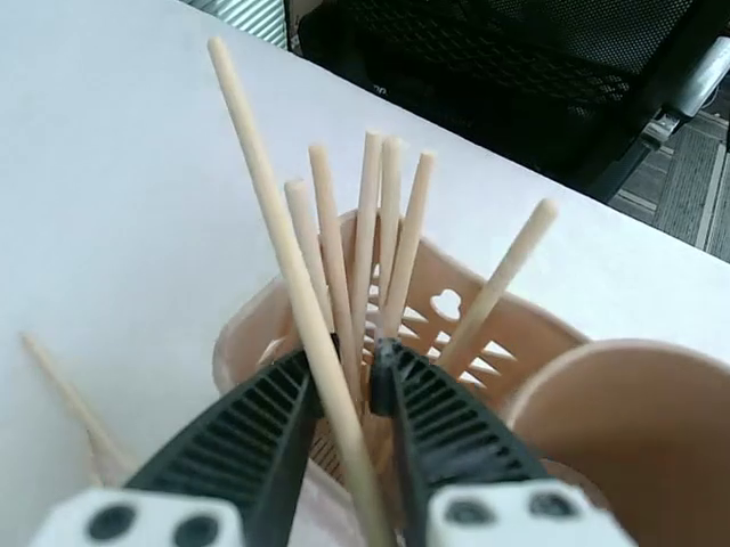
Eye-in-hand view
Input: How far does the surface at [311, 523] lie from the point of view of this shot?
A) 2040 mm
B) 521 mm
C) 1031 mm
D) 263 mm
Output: D
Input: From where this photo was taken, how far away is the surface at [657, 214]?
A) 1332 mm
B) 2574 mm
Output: A
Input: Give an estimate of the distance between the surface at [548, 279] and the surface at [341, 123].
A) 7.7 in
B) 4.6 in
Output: A
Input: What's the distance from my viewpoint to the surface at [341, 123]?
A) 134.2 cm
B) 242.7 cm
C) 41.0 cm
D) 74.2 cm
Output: C
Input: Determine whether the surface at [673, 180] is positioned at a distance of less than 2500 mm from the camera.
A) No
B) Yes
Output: B
